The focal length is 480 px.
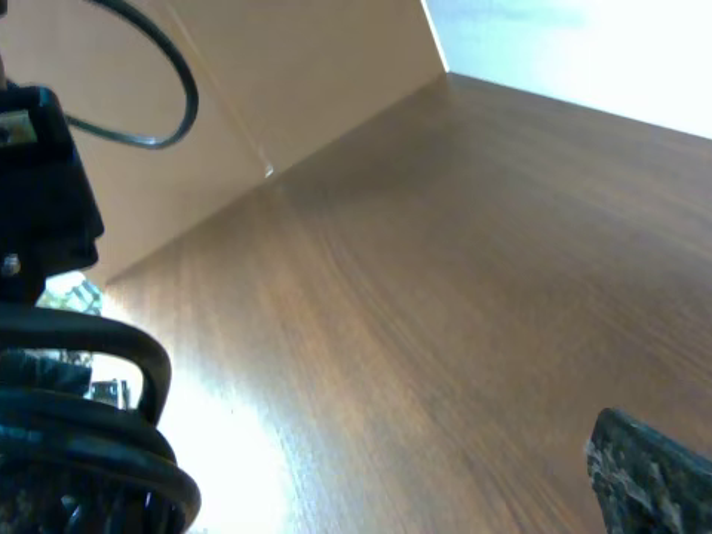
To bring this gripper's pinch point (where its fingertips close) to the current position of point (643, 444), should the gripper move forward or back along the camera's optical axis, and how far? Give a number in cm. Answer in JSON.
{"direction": "back", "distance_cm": 1.7}

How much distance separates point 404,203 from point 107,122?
53.9 cm

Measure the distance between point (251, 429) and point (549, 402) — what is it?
0.293 m

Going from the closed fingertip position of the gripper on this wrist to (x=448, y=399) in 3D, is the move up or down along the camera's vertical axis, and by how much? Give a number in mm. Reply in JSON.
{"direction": "down", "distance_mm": 82}

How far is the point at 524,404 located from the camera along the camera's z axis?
1.279ft

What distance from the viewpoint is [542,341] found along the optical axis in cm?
42.7

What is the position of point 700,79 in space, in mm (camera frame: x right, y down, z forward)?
(359, -196, 493)

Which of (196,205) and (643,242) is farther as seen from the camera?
(196,205)

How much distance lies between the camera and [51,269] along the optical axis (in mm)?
189

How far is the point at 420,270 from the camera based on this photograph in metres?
0.568

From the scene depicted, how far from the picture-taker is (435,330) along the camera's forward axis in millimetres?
490

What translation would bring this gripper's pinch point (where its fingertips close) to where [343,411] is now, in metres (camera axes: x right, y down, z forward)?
(-0.012, 0.105, 0.369)

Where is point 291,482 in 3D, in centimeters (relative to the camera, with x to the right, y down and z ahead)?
(-5.8, 19.3, 43.0)

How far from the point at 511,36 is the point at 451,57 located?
22.3cm

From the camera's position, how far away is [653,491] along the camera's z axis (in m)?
0.076

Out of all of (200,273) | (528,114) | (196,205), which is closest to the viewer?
(528,114)

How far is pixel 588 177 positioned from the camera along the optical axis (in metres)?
0.564

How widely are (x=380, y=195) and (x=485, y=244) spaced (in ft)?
0.758

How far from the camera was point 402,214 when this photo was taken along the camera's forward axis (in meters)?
0.673

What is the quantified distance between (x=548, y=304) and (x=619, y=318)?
0.062 metres

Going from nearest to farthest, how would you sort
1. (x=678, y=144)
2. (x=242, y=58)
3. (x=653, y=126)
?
(x=678, y=144)
(x=653, y=126)
(x=242, y=58)

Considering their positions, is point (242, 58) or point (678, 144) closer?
point (678, 144)

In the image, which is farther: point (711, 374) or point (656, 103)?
point (656, 103)

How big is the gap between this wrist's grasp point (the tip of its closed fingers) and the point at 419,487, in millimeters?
318

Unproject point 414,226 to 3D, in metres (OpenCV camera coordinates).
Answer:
(0.078, -0.054, 0.641)

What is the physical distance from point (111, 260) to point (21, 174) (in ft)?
2.749

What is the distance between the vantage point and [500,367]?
0.425 m
